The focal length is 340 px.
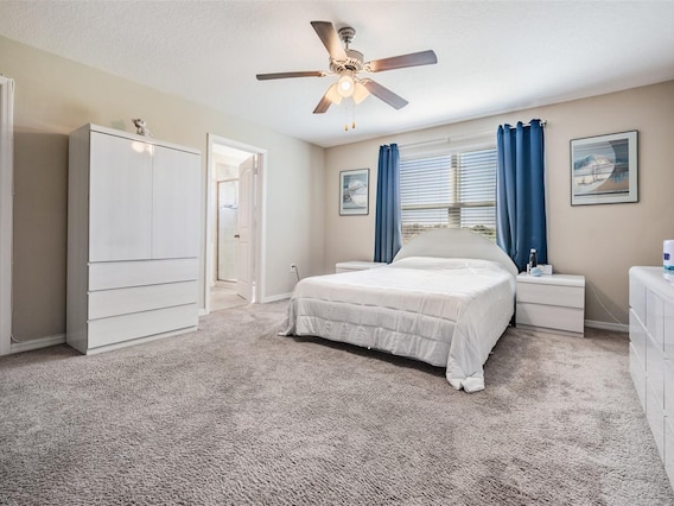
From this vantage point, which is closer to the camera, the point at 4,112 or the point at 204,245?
the point at 4,112

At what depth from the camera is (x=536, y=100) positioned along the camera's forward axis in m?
3.70

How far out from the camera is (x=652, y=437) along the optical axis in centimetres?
152

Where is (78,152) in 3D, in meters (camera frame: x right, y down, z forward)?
(-2.12, -0.83, 2.79)

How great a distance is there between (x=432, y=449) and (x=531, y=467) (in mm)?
377

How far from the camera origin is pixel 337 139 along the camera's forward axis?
5328 millimetres

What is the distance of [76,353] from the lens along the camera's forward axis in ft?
8.84

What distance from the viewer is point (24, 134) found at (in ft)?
9.01

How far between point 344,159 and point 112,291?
3.90m

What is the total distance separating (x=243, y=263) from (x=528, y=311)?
12.7 ft

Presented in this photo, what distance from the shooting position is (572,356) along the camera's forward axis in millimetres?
2639

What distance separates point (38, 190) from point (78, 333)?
1237mm

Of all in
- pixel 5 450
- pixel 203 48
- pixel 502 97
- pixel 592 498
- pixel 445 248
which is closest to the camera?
pixel 592 498

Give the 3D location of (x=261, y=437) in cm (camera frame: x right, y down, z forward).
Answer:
(-34, 84, 153)

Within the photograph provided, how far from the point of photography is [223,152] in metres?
6.28

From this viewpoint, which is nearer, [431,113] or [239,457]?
[239,457]

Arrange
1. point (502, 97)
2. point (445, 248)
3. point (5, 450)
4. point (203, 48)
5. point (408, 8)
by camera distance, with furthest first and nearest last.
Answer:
1. point (445, 248)
2. point (502, 97)
3. point (203, 48)
4. point (408, 8)
5. point (5, 450)

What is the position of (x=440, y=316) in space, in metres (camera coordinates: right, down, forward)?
(0.70, 0.43, 2.27)

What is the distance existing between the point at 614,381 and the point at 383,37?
291 centimetres

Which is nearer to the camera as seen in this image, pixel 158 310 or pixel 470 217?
pixel 158 310

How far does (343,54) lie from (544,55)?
175 cm

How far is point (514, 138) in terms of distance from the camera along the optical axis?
13.0ft

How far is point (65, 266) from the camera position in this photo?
298 cm
